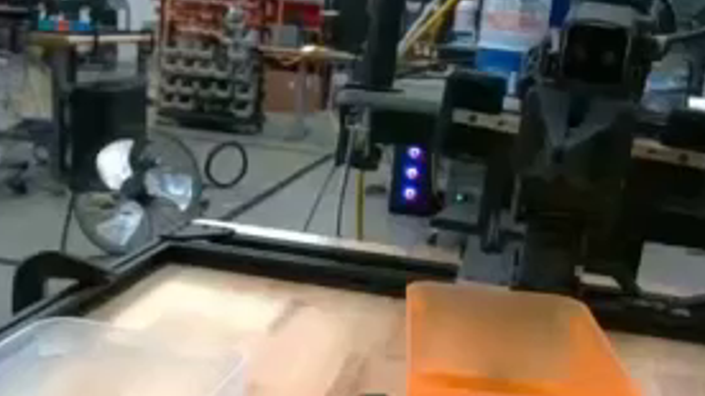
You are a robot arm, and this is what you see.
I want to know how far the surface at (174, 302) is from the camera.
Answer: 70.7 centimetres
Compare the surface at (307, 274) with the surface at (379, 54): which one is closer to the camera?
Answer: The surface at (307, 274)
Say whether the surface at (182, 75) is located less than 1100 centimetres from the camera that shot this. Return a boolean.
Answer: True
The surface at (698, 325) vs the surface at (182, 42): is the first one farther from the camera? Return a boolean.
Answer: False
